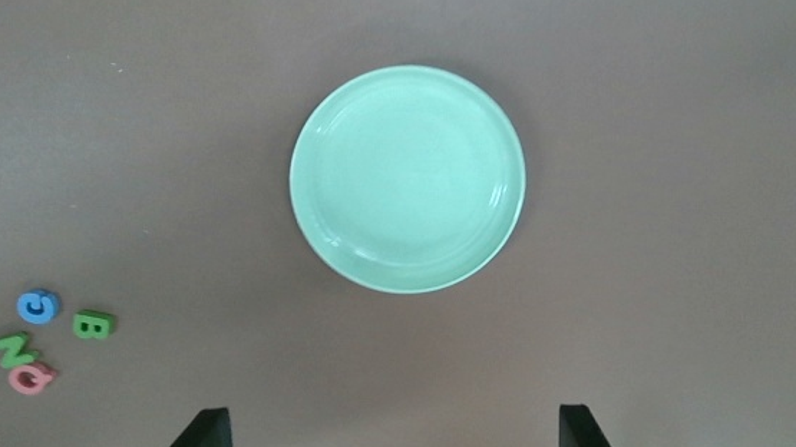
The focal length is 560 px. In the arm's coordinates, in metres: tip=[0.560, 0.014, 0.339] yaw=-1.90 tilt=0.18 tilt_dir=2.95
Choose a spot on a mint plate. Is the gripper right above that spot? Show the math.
Mint plate: pixel (408, 178)
Where the gripper would land: (405, 171)
Offset right in the picture ≈ 0.002 m
Offset up in the picture ≈ -0.007 m
Picture right, in the arm's axes = (cos(yaw), sin(yaw)) = (cos(-1.90), sin(-1.90)) = (-0.323, -0.946)
Picture up, in the arm's axes = (-sin(yaw), cos(yaw)) = (0.946, -0.323)
Move = offset right × picture right + offset up × picture up = 0.002 × (-0.323, -0.946) + (-0.007) × (0.946, -0.323) = (-0.007, 0.000) m
New position = tip + move = (0.560, 0.014) + (-0.007, 0.000) = (0.553, 0.014) m
Distance to move = √((-0.007)² + 0.000²) = 0.007 m
Lined up (within 0.02 m)? 0.007 < 0.02, so yes
